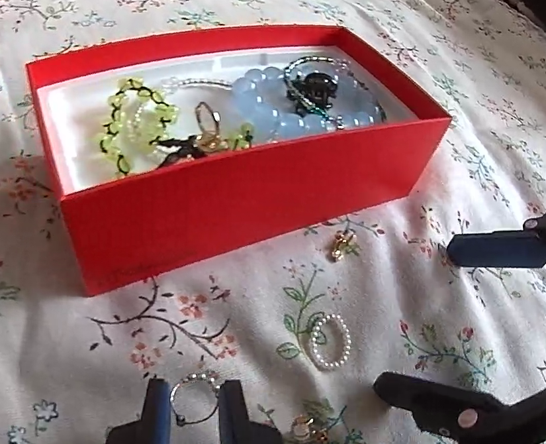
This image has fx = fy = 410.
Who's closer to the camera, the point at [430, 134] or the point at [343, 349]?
point at [343, 349]
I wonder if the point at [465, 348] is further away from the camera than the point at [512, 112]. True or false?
false
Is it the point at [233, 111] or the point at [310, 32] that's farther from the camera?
point at [310, 32]
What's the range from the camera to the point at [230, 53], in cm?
20.1
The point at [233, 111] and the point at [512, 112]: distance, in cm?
30.3
